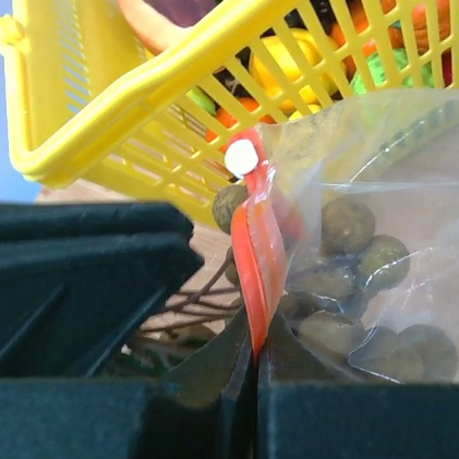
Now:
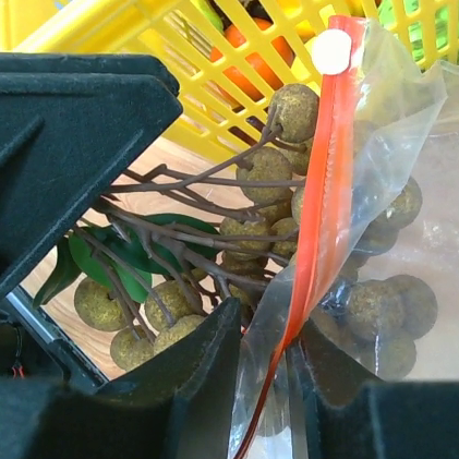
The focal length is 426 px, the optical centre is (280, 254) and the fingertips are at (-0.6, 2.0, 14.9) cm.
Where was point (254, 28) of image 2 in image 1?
[243, 110]
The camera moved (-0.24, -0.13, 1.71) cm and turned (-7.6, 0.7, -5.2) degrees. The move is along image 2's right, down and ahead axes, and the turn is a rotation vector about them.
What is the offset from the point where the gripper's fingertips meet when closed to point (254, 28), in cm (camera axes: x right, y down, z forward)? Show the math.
In image 1: (243, 110)
Lens distortion: small, but the shift is too small to rely on once the turn is undone
Estimated depth ≈ 21.9 cm
Right of the camera = (x - centre x) × depth / focal length = (254 - 280) × 21.9 / 426 = -1.3 cm
Down from the camera = (y - centre y) × depth / focal length = (28 - 254) × 21.9 / 426 = -11.6 cm
Offset = (right, down, depth) - fingertips = (-1.3, -11.6, 21.9) - (-0.6, 2.0, 14.9) = (-0.7, -13.6, 7.0) cm
If I closed now, would that point be between the fingertips? no
